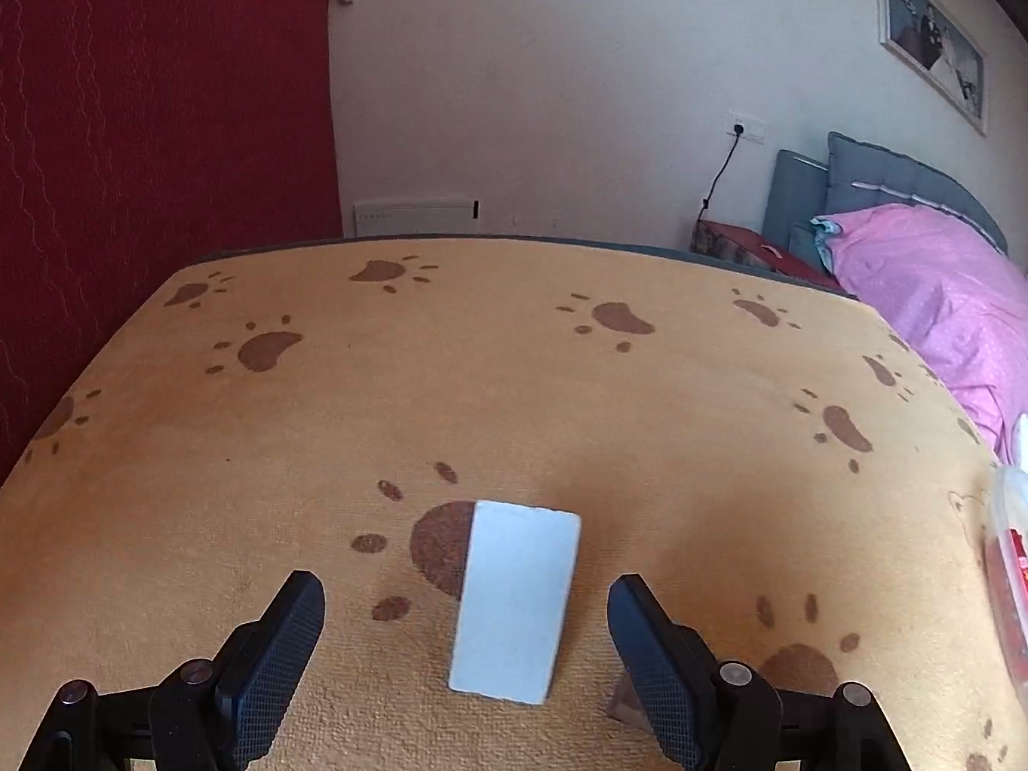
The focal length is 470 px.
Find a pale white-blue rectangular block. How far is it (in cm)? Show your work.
Location: (523, 550)
Edge pixels: (462, 594), (564, 610)
Apparent size = √((564 − 462)² + (610 − 594)²) = 103 px
True size ≈ 2.9 cm
Distance from the camera = focal length × true size / apparent size = 470 × 2.9 / 103 = 13.2 cm
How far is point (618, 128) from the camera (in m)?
1.156
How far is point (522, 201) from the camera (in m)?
1.347
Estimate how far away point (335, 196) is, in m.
1.208
